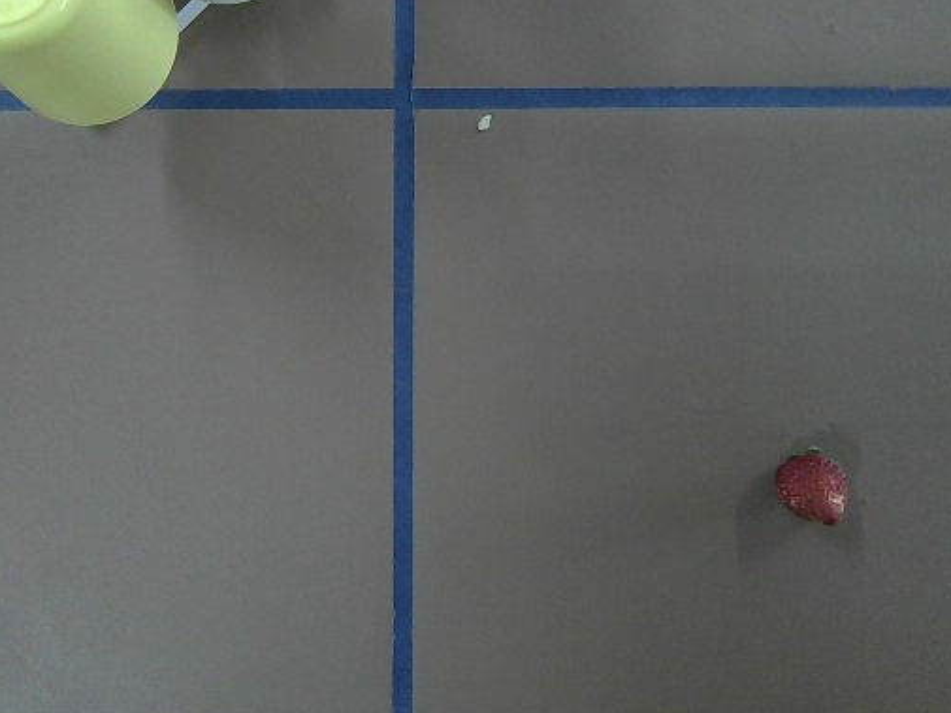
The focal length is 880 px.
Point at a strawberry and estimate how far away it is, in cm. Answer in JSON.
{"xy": [810, 482], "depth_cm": 39.5}
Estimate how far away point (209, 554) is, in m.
0.430
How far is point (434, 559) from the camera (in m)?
0.427
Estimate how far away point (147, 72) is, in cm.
33.4
